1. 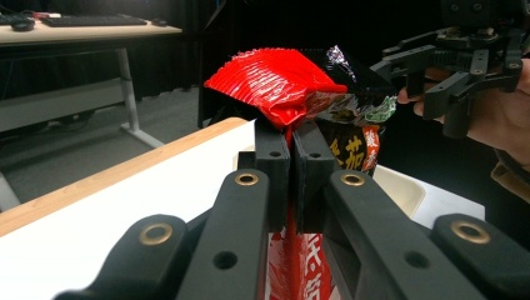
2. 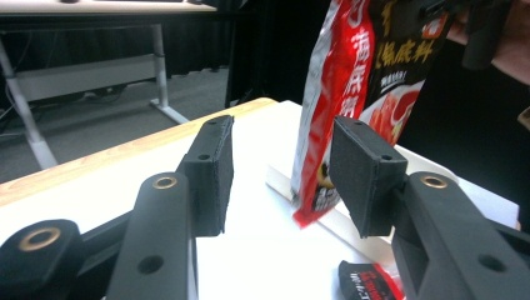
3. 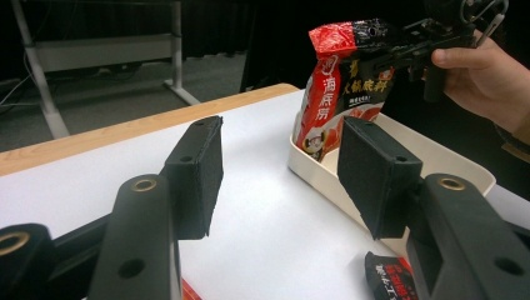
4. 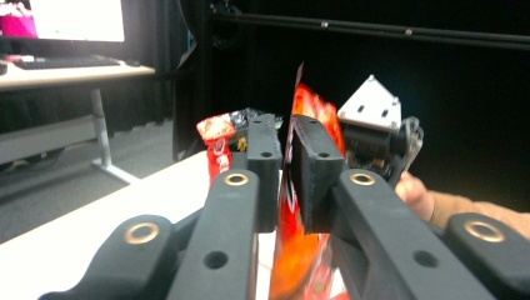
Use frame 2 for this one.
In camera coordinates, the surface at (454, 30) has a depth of 25.8 centimetres.
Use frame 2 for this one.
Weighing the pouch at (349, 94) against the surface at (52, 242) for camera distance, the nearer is the surface at (52, 242).
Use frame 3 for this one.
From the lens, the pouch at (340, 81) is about 34.1 centimetres away.
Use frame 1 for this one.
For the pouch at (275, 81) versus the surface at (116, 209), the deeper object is the surface at (116, 209).
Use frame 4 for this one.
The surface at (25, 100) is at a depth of 171.5 centimetres.
